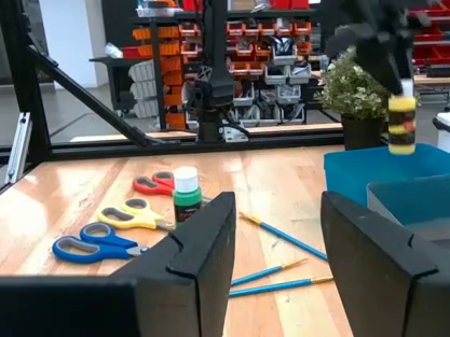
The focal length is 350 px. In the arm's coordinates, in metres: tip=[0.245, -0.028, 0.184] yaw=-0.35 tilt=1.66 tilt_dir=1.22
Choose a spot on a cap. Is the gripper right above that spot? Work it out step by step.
Cap: at (185, 173)
Going straight down, the gripper lands: below the image
Offset right in the image ≈ -0.081 m
Offset up in the image ≈ 0.269 m
Image right, in the arm's axes = (cos(yaw), sin(yaw)) = (cos(-0.35), sin(-0.35)) = (0.939, -0.343)
Image up, in the arm's axes = (-sin(yaw), cos(yaw)) = (0.343, 0.939)
Move = offset right * image right + offset up * image up = -0.081 * (0.939, -0.343) + 0.269 * (0.343, 0.939) = (0.016, 0.280) m
Target = tip + move = (0.245, -0.028) + (0.016, 0.280) = (0.261, 0.252) m
Distance to move = sqrt(0.016^2 + 0.280^2) = 0.280 m
Lined up (within 0.02 m)? 0.280 >= 0.02, so no
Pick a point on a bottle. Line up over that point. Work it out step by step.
Bottle: at (188, 196)
Going straight down, the gripper lands: below the image
Offset right in the image ≈ -0.078 m
Offset up in the image ≈ 0.262 m
Image right, in the arm's axes = (cos(yaw), sin(yaw)) = (cos(-0.35), sin(-0.35)) = (0.939, -0.343)
Image up, in the arm's axes = (-sin(yaw), cos(yaw)) = (0.343, 0.939)
Move = offset right * image right + offset up * image up = -0.078 * (0.939, -0.343) + 0.262 * (0.343, 0.939) = (0.017, 0.273) m
Target = tip + move = (0.245, -0.028) + (0.017, 0.273) = (0.262, 0.245) m
Distance to move = sqrt(0.017^2 + 0.273^2) = 0.274 m
Lined up already (within 0.02 m)? 0.274 >= 0.02, so no
